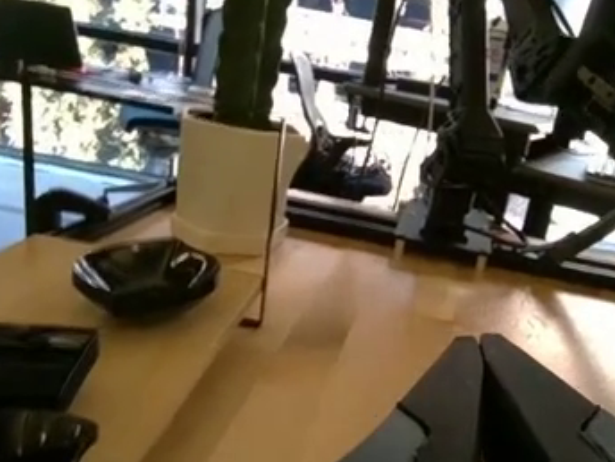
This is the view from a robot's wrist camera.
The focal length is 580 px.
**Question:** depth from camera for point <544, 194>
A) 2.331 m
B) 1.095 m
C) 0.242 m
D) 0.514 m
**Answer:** B)

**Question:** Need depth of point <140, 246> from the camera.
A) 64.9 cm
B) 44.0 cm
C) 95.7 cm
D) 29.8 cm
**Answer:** B)

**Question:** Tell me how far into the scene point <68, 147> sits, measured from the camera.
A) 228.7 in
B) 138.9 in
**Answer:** B)

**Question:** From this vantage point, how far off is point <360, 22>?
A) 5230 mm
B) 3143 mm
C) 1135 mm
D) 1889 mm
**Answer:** B)

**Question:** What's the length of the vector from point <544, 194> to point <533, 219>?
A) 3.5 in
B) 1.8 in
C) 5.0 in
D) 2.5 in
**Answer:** D)

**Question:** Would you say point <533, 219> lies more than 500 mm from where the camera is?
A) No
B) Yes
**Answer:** B)

